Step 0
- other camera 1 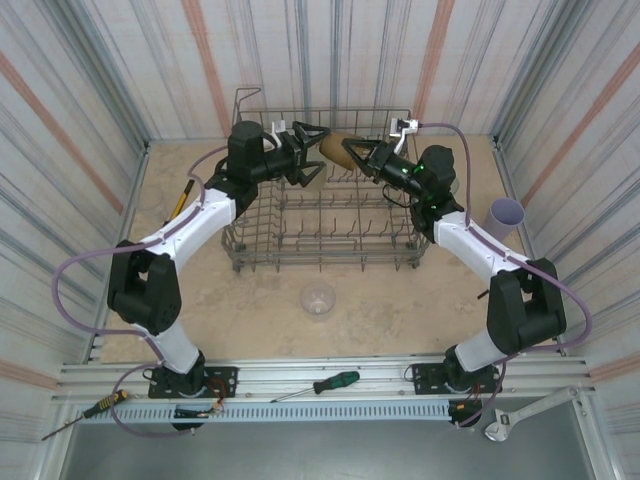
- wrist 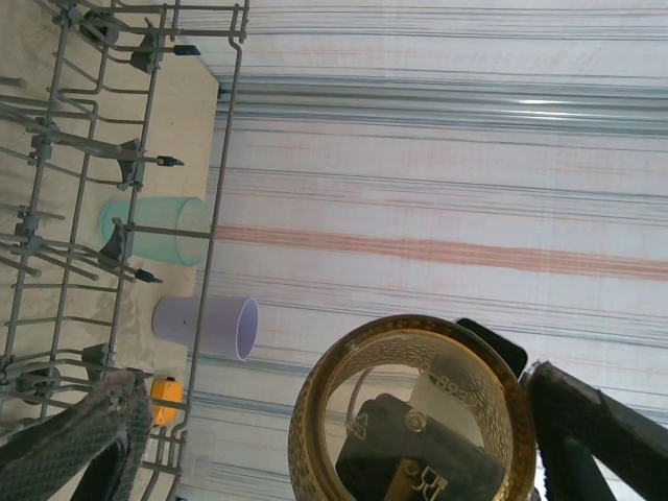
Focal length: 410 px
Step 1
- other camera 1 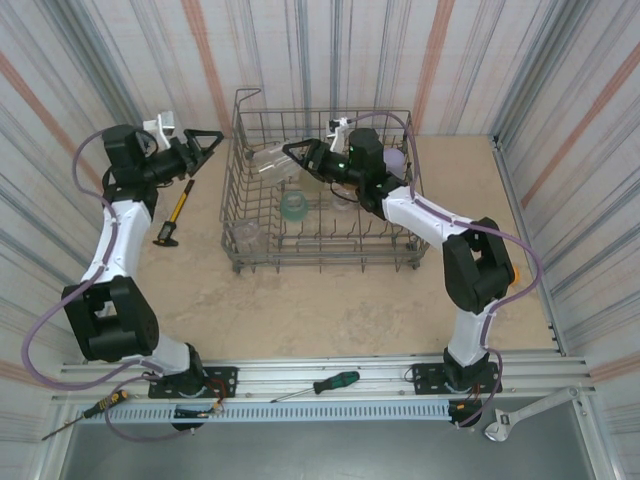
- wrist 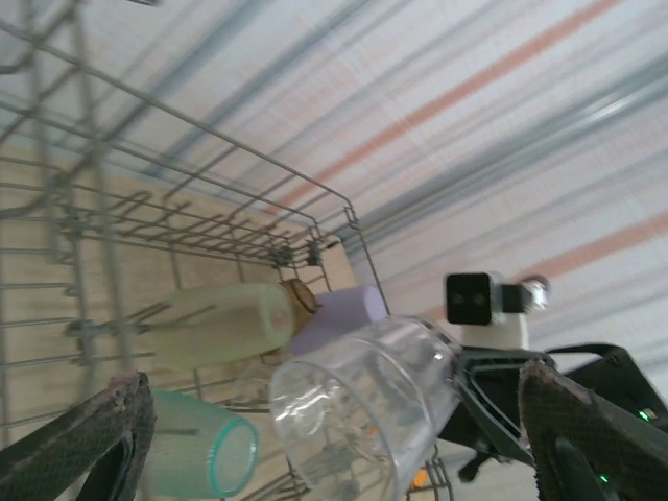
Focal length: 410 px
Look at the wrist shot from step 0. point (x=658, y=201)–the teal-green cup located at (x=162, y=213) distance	29.1 inches
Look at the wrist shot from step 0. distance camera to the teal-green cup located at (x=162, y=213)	16.4 inches
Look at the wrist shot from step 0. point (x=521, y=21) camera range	19.4 inches
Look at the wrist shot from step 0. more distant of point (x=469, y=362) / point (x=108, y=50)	point (x=108, y=50)
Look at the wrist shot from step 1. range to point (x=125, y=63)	15.7 inches
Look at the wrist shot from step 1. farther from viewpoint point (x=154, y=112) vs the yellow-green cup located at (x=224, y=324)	point (x=154, y=112)
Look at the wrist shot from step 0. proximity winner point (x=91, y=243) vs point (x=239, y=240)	point (x=91, y=243)
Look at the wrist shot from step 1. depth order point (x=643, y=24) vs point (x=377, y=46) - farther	point (x=643, y=24)
